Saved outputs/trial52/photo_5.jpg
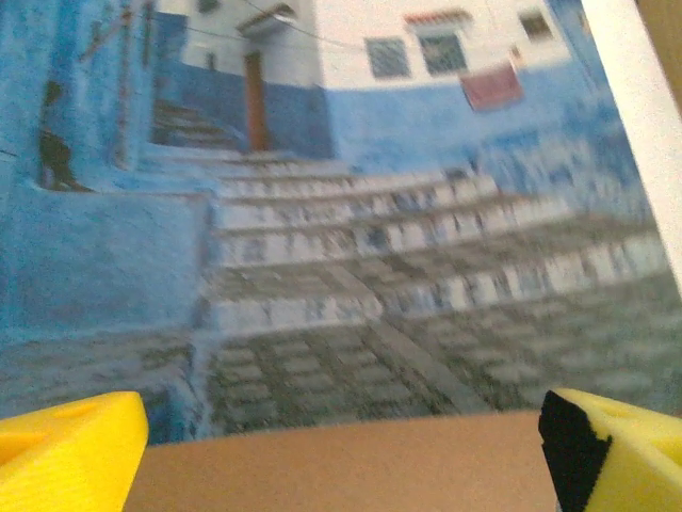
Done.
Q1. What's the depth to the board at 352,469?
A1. About 15.8 centimeters.

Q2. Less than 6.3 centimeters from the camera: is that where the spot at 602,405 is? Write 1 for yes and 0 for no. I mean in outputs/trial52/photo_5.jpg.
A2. 0

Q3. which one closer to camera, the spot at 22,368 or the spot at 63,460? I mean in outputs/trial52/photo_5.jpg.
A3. The closer one is the spot at 63,460.

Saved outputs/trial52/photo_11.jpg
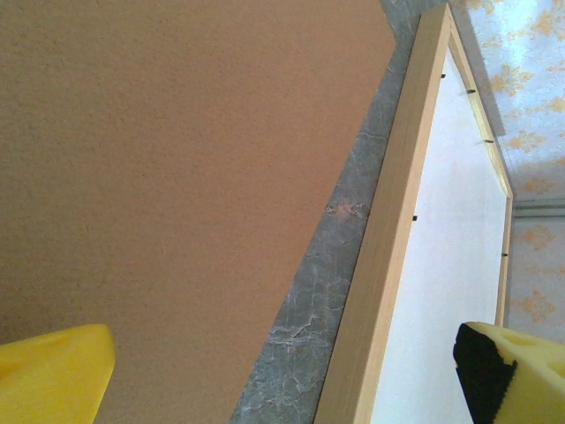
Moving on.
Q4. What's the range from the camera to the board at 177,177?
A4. About 13.9 centimeters from the camera.

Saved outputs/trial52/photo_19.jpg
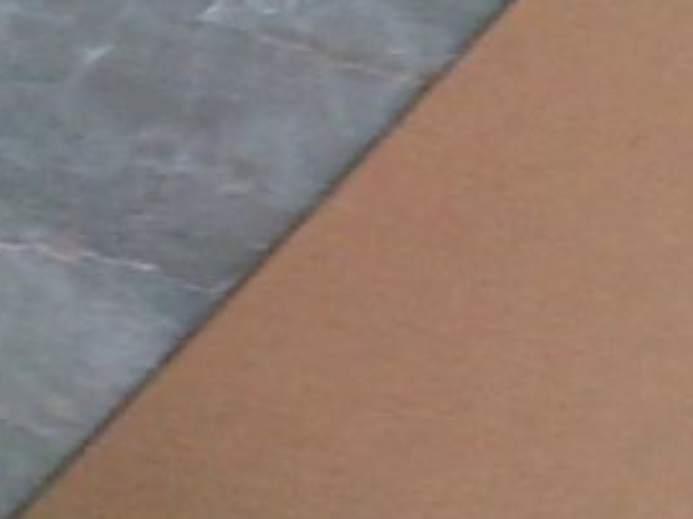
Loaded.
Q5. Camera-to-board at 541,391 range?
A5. Roughly 17.8 centimeters from the viewpoint.

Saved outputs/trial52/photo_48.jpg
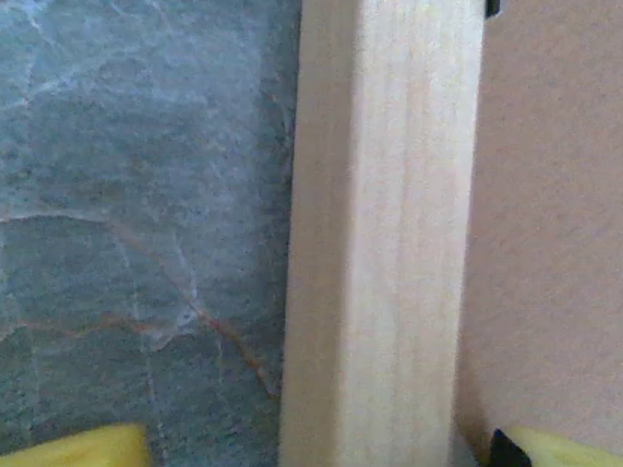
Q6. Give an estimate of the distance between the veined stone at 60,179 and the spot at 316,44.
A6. Looks like 4.3 centimeters.

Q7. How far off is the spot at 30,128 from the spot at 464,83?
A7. roughly 6.3 centimeters

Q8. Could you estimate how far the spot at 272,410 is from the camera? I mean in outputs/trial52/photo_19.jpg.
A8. Its depth is about 15.3 centimeters.

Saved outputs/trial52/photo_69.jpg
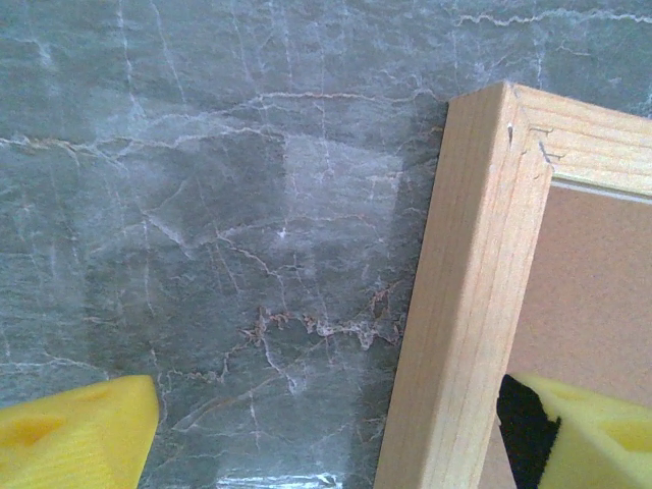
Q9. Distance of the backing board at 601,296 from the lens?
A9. About 13.8 centimeters from the camera.

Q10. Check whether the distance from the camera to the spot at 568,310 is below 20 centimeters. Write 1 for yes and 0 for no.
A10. 1

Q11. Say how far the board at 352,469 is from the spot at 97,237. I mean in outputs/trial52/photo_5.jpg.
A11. It comes to 12.7 centimeters.

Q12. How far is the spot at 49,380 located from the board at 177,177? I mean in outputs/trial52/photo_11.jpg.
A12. I get 8.4 centimeters.

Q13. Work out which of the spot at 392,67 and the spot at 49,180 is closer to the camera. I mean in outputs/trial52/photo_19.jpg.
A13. That's the spot at 49,180.

